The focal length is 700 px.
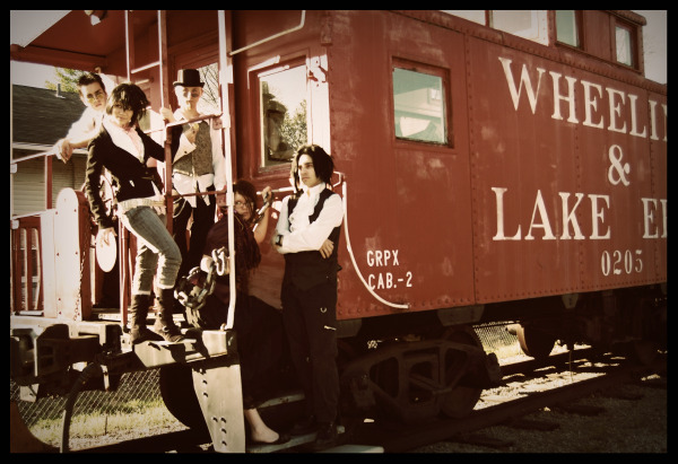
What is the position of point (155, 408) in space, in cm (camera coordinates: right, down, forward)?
(-190, 183, 727)

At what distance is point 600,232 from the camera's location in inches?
290

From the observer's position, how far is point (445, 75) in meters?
5.76

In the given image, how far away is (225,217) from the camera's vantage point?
4867 mm

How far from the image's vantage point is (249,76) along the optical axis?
540 cm

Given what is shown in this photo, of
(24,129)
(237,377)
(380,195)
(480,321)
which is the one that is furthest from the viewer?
(24,129)

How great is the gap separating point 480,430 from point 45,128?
448 inches

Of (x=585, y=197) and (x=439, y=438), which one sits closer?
(x=439, y=438)

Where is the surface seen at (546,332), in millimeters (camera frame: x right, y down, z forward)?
(2322, 1126, 7852)

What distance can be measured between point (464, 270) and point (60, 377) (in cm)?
318

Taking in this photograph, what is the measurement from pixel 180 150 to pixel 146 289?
1.04 m

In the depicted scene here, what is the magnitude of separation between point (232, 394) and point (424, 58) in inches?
117

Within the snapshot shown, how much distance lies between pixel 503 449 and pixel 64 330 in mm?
3334

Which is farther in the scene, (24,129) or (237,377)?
(24,129)

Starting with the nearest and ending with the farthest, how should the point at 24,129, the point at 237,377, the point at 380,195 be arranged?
the point at 237,377, the point at 380,195, the point at 24,129

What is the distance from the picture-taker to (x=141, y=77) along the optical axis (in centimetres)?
622

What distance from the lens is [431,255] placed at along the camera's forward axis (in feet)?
18.0

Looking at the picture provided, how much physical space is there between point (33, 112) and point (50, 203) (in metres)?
10.4

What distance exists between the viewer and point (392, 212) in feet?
17.2

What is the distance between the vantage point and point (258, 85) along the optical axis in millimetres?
5379

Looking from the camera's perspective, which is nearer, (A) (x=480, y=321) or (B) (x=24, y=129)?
(A) (x=480, y=321)

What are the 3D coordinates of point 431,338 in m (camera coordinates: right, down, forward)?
(0.78, 0.90, 5.95)

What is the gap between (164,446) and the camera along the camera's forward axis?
556 centimetres
